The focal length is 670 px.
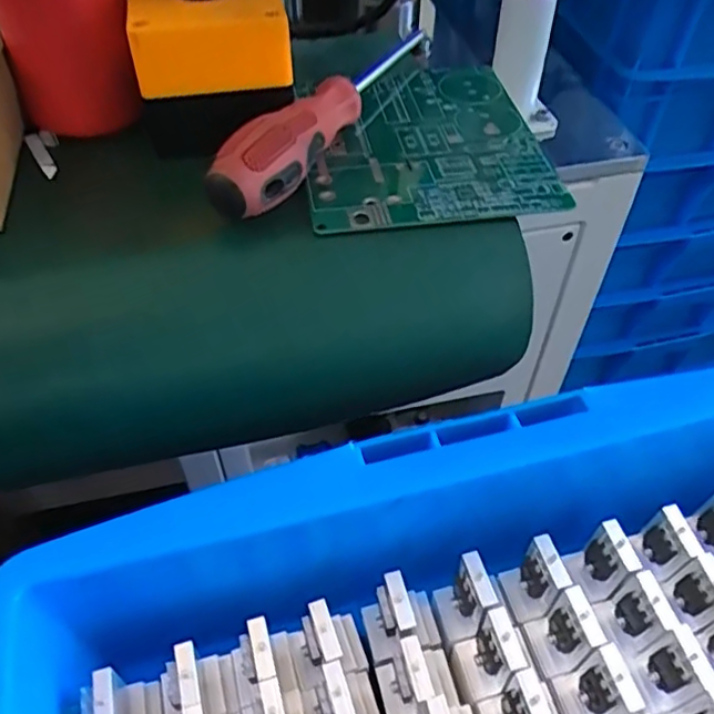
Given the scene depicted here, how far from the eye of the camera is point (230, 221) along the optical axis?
0.301 meters

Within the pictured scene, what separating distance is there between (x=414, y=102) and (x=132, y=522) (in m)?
0.267

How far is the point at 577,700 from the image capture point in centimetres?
29.4

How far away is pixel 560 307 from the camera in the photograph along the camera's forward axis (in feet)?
2.106

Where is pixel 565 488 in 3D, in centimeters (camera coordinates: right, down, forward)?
(10.1, 6.3, 32.3)

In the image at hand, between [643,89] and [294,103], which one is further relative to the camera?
[643,89]

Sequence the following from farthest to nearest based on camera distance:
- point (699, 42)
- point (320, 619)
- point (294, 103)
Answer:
point (699, 42) → point (294, 103) → point (320, 619)

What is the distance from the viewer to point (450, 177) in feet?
1.073

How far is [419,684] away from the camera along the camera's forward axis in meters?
0.268

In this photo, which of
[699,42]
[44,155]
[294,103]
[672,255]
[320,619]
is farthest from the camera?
[672,255]

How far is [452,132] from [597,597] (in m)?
0.245

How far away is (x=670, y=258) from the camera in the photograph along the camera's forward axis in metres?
0.894

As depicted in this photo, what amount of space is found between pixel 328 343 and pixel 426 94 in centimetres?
16.3

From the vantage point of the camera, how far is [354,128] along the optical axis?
367 millimetres

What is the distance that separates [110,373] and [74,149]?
0.430 feet

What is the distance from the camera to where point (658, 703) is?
0.965 feet

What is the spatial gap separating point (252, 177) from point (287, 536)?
0.496ft

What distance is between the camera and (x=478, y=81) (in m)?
0.387

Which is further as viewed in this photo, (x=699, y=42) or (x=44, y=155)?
(x=699, y=42)

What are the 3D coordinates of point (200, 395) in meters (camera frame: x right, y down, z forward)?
(-0.076, 0.018, 0.324)

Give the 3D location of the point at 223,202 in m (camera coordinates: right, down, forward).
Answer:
(-0.058, -0.067, 0.291)

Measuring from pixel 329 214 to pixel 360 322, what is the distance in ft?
0.171

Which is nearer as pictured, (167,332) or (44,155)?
(167,332)
